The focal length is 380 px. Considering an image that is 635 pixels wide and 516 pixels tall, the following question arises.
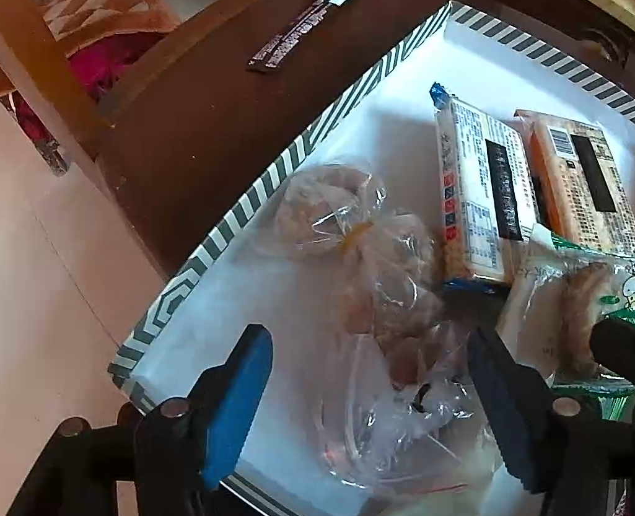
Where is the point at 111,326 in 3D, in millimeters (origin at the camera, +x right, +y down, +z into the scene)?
(-381, 129, 618)

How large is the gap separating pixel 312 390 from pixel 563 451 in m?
0.121

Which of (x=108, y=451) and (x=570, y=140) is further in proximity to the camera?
(x=570, y=140)

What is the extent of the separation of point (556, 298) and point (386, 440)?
0.290 feet

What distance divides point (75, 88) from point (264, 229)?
6.46 inches

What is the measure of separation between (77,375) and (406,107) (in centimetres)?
70.7

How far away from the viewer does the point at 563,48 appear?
0.859ft

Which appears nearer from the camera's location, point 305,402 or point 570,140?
point 305,402

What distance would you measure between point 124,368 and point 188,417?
0.100 meters

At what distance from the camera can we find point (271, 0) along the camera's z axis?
0.949ft

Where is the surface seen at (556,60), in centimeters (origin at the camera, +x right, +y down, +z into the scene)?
(17.3, -14.6, 21.2)

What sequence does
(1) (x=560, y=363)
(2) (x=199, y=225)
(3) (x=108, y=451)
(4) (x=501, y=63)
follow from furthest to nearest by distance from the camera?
(4) (x=501, y=63) → (2) (x=199, y=225) → (1) (x=560, y=363) → (3) (x=108, y=451)

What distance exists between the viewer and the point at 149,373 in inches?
6.36

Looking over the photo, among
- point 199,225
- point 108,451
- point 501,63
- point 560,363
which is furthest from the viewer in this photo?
point 501,63

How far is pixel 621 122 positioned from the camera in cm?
20.6

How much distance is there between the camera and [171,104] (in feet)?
0.805

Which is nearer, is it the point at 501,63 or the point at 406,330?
the point at 406,330

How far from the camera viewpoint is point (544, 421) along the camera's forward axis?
66mm

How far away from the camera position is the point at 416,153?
212 millimetres

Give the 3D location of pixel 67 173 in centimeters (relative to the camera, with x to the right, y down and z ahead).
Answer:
(-59.5, -18.2, 73.6)

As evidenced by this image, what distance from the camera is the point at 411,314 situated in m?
0.146

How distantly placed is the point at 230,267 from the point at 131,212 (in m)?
0.090

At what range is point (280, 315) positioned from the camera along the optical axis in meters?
0.174
